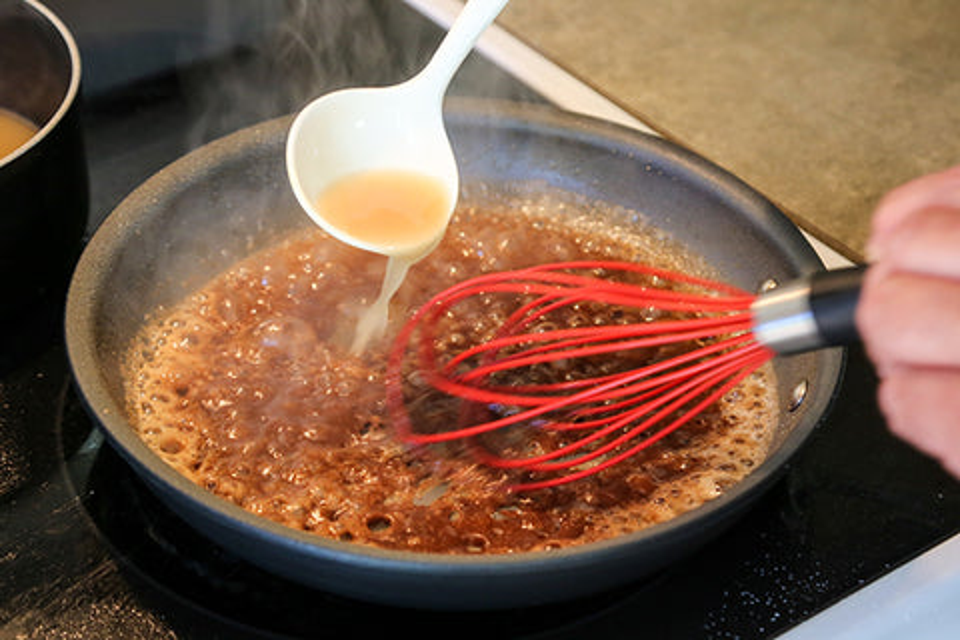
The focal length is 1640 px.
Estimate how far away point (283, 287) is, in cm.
67.4
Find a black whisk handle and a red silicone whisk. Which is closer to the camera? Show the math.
Black whisk handle: pixel (809, 313), depth ≈ 49.1 cm
Red silicone whisk: pixel (571, 339), depth ≈ 64.8 cm
Compare the depths: 49.1 < 64.8
Closer: black whisk handle
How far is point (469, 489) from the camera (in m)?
0.58
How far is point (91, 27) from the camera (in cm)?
79.7
